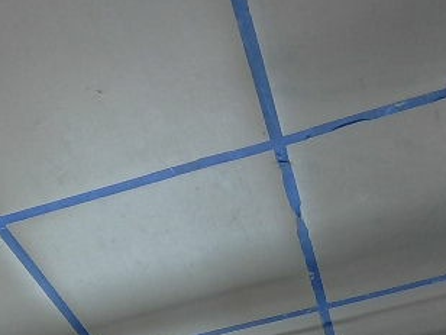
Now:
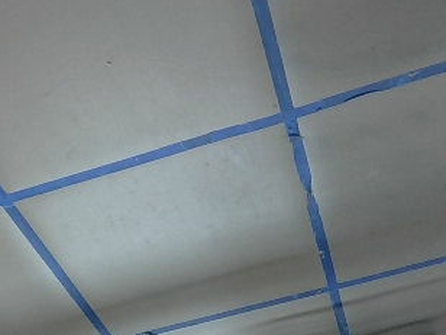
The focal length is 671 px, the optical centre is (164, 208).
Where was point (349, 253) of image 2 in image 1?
[339, 274]
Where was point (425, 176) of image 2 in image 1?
[413, 201]
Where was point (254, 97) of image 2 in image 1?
[243, 126]
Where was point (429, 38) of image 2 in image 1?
[416, 70]
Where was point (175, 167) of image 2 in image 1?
[166, 192]
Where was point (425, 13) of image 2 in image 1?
[411, 46]
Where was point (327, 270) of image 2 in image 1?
[317, 290]
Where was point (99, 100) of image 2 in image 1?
[90, 128]
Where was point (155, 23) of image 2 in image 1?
[145, 55]
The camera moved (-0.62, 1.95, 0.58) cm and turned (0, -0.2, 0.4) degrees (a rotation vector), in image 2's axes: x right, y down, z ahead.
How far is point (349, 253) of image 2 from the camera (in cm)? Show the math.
Same point in image 1: (339, 274)
Lens distortion: small
Corrected for the turn = (339, 274) rotated by (0, 0.2, -0.4) degrees = (342, 273)
Disparity in y = 273 - 253 = 20 px
Pixels from centre = 273 - 208 = 65 px
Depth = (focal length * move down - pixels from centre * move ahead) / disparity = (671 * 1.95 - 65 * 0.58) / 20 = (1308.45 - 37.7) / 20 = 1270.75 / 20 = 63.5 cm
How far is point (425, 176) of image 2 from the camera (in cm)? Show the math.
Same point in image 1: (413, 201)
Lens distortion: small
Corrected for the turn = (413, 201) rotated by (0, 0.2, -0.4) degrees = (416, 199)
Disparity in y = 199 - 176 = 23 px
Pixels from centre = 199 - 208 = -9 px
Depth = (focal length * move down - pixels from centre * move ahead) / disparity = (671 * 1.95 - (-9) * 0.58) / 23 = (1308.45 - (-5.22)) / 23 = 1313.67 / 23 = 57.1 cm
